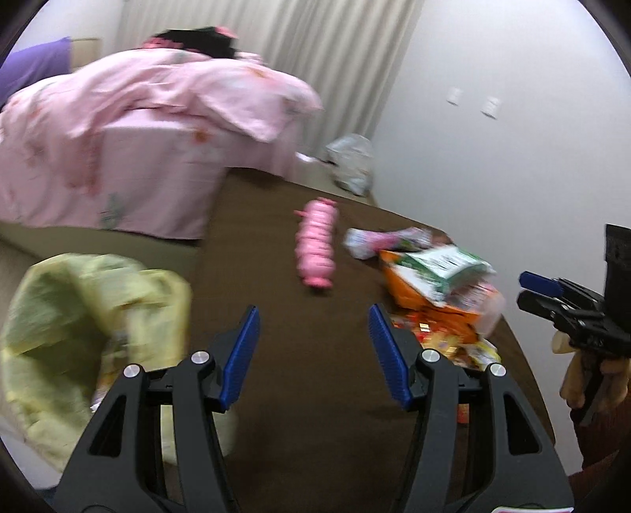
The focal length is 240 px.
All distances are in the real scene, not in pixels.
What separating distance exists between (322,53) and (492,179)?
68.24 inches

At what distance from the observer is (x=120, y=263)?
18.4 cm

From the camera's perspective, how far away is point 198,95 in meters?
0.31

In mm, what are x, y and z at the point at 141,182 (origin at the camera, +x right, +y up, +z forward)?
(-353, 142, 394)

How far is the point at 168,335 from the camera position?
5.58 inches

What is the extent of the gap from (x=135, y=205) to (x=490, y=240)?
3.478 feet

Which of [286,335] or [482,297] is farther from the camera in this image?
[482,297]

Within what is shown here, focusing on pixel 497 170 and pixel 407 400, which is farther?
pixel 497 170

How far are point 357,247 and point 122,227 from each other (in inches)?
21.21

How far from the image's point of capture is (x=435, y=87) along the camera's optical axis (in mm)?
1055

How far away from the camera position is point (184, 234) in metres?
0.48

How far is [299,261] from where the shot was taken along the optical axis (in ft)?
0.87

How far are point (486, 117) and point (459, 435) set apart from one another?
1088 millimetres

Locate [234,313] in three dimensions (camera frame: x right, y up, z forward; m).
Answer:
(-0.066, -0.052, 0.193)

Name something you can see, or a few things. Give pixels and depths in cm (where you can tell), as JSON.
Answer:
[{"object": "crinkled yellow bin bag", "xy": [86, 316]}, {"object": "segmented pink roll", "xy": [317, 245], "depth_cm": 26.7}, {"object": "rumpled pink quilt", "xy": [157, 118], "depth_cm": 34.6}]

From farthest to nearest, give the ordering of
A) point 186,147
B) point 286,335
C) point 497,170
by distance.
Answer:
point 497,170
point 186,147
point 286,335

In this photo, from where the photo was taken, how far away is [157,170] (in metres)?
0.38

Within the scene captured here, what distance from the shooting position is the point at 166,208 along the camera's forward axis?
0.44 meters
